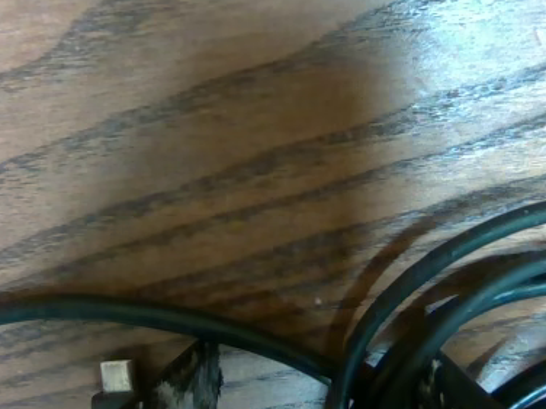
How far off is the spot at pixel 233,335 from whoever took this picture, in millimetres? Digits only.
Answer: 94
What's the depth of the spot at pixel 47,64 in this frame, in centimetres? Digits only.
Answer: 9
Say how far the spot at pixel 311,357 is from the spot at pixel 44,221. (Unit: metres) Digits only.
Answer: 0.06
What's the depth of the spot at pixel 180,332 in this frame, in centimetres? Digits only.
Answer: 10
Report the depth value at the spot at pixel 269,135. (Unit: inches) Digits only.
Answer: 3
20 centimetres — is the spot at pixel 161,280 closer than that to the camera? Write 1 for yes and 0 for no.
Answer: 1
